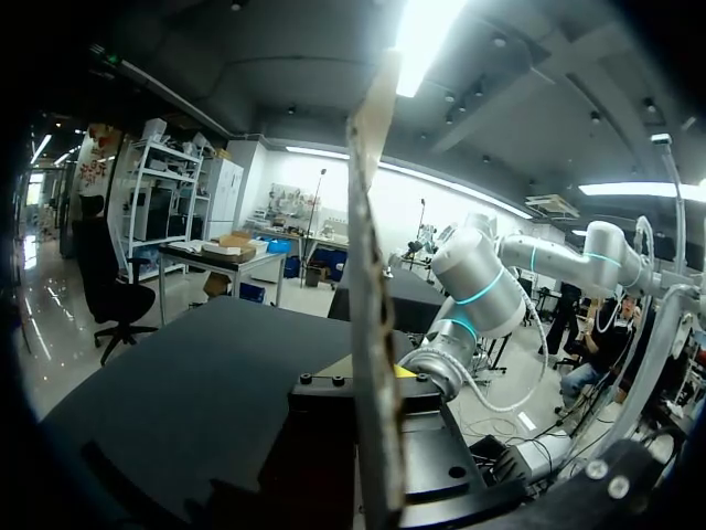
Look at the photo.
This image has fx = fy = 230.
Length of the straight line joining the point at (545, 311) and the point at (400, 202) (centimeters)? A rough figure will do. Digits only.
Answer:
435
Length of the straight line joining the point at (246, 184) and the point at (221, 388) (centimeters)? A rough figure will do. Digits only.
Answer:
450
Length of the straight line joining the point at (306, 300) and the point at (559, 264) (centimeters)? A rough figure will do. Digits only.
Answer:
304
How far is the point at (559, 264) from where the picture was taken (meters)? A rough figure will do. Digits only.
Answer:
0.45
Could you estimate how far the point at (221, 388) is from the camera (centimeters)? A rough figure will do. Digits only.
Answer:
33
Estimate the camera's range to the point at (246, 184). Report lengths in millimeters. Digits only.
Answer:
3867
